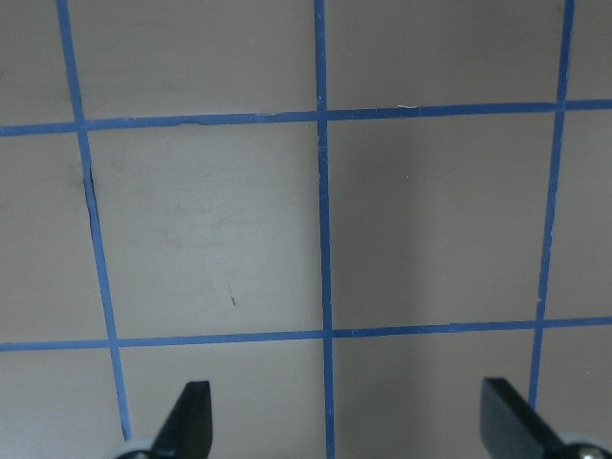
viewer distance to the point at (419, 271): 48cm
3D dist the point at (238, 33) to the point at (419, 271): 31cm
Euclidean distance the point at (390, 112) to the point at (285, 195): 14cm
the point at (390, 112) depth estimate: 44cm
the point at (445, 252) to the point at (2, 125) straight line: 47cm
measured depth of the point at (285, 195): 46cm
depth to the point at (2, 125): 44cm
